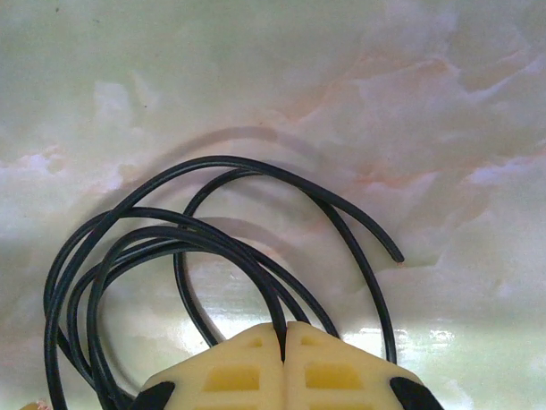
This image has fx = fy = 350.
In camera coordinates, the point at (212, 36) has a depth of 11.1 centimeters.
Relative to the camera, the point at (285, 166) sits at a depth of 11.2 centimeters.
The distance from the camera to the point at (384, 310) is 11.1 centimeters.
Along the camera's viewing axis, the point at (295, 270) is 11.6 centimeters out.
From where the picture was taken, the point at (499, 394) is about 11.1 centimeters away.
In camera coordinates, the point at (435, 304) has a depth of 11.0 centimeters.
